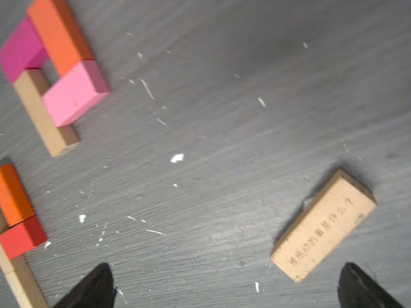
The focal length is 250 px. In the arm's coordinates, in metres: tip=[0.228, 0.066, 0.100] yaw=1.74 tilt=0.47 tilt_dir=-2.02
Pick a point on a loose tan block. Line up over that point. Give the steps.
Loose tan block: pixel (323, 226)
Going straight down, the gripper lands at: (283, 182)
Gap right in the picture: about 0.028 m
Gap up in the picture: about -0.018 m
Picture right, in the arm's axes = (cos(yaw), sin(yaw)) = (cos(1.74), sin(1.74)) = (-0.168, 0.986)
Picture up, in the arm's axes = (-sin(yaw), cos(yaw)) = (-0.986, -0.168)
Move = gap right * picture right + gap up * picture up = 0.028 * (-0.168, 0.986) + (-0.018) * (-0.986, -0.168) = (0.013, 0.031) m
New position = tip + move = (0.228, 0.066) + (0.013, 0.031) = (0.241, 0.097) m
Length of the move = sqrt(0.013^2 + 0.031^2) = 0.034 m
Lined up before moving (within 0.02 m)? 0.034 >= 0.02, so no
